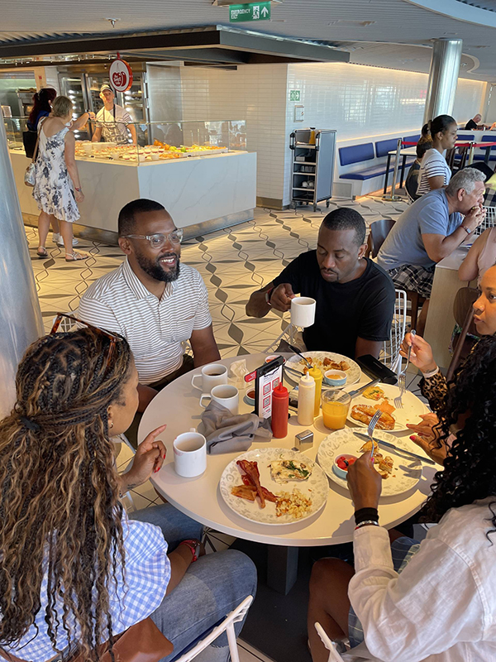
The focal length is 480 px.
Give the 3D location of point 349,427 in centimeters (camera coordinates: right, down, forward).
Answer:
(35, 33, 166)

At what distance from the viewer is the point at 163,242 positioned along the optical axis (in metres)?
2.18

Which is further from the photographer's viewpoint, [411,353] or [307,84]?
[307,84]

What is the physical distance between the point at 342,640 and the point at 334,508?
0.35 m

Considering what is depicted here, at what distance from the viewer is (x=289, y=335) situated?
2.45m

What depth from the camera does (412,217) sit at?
3482 millimetres

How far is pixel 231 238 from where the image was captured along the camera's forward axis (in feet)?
22.9

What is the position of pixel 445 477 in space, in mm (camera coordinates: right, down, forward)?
(470, 346, 1143)

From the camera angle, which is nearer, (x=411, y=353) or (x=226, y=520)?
(x=226, y=520)

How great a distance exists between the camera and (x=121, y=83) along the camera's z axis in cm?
671

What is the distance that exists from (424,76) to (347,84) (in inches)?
235

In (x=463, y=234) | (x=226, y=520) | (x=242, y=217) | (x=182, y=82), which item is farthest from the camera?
(x=182, y=82)

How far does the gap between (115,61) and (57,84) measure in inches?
164

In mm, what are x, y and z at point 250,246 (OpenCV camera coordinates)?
(39, -1157, 6570)

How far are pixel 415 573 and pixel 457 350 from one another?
2.14 m

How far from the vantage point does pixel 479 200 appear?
3.39 m

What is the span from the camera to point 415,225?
138 inches

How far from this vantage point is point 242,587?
4.41 feet

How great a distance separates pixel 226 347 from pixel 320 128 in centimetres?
721

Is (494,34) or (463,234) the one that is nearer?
(463,234)

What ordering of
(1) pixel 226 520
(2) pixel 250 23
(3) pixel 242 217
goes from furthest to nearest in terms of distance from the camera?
(3) pixel 242 217
(2) pixel 250 23
(1) pixel 226 520

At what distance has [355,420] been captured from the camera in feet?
5.53

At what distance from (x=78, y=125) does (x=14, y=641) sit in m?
5.89
